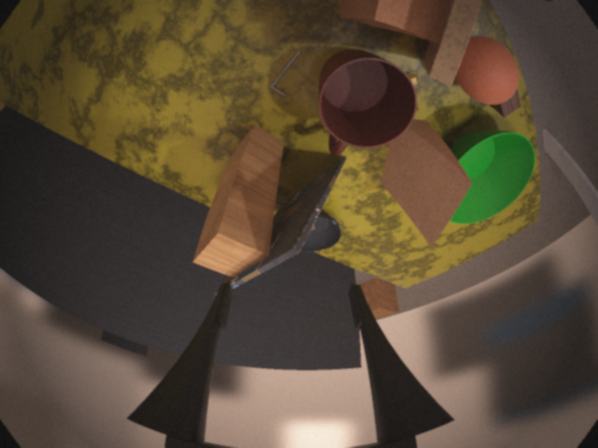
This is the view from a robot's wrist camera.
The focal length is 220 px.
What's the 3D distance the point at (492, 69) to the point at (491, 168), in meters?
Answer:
0.213 m
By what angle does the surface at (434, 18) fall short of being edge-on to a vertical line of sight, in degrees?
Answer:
90°
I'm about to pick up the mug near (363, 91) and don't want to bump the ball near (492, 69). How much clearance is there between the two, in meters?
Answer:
0.065 m
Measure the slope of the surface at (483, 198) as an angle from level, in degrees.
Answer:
57°
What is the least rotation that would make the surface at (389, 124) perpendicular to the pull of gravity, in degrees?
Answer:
87°
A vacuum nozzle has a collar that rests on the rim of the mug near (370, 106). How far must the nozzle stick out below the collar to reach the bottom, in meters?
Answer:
0.070 m
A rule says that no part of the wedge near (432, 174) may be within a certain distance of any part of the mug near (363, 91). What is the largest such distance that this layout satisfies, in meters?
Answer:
0.029 m
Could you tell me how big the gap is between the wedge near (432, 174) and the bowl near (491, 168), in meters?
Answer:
0.012 m
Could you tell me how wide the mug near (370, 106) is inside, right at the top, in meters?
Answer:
0.080 m
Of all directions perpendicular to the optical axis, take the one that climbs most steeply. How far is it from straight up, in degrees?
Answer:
37°
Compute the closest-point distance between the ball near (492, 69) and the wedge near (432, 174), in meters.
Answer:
0.061 m
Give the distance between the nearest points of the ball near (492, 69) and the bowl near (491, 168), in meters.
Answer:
0.034 m
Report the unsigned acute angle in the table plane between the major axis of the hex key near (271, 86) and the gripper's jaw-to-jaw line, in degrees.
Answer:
55°
